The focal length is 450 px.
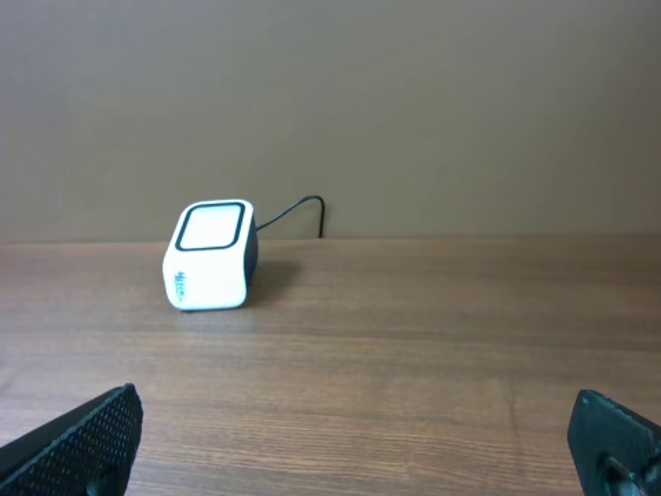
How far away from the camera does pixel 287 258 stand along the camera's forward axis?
0.600 metres

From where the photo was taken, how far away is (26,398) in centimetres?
39.8

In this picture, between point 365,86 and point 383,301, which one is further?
point 365,86

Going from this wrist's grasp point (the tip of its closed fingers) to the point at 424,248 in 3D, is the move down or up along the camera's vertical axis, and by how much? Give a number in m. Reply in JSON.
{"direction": "up", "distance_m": 0.034}

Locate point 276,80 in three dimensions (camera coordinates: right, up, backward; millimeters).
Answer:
(-67, 210, -562)

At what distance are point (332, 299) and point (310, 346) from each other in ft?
0.270

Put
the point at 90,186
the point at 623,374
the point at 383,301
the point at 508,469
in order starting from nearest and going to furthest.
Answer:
the point at 508,469 → the point at 623,374 → the point at 383,301 → the point at 90,186

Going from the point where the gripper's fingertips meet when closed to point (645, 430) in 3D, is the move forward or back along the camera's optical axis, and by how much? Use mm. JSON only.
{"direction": "back", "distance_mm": 25}

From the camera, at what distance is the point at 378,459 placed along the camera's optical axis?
30.1cm

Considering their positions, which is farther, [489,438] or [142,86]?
[142,86]

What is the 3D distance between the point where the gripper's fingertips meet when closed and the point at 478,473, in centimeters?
23.6

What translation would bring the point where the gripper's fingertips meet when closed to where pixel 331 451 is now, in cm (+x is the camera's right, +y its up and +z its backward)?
(-0.4, -10.7, -21.7)

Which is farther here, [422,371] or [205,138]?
[205,138]

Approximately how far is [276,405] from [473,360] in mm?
170

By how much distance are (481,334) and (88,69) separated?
585 millimetres

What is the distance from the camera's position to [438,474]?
28.5 cm

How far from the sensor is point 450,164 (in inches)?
22.43

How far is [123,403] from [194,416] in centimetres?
29.1

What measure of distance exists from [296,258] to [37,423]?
323mm

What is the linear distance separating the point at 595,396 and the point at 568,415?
0.905 ft

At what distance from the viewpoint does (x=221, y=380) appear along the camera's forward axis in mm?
391

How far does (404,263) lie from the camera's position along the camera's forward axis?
1.820 feet

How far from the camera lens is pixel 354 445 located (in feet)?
1.030

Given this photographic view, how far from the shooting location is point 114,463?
0.288ft

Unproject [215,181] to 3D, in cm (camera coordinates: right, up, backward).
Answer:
(-16.1, 9.4, -63.9)

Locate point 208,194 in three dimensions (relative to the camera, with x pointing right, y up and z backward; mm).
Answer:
(-173, 76, -650)

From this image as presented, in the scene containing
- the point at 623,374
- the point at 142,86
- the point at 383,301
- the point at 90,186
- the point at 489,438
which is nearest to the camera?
the point at 489,438
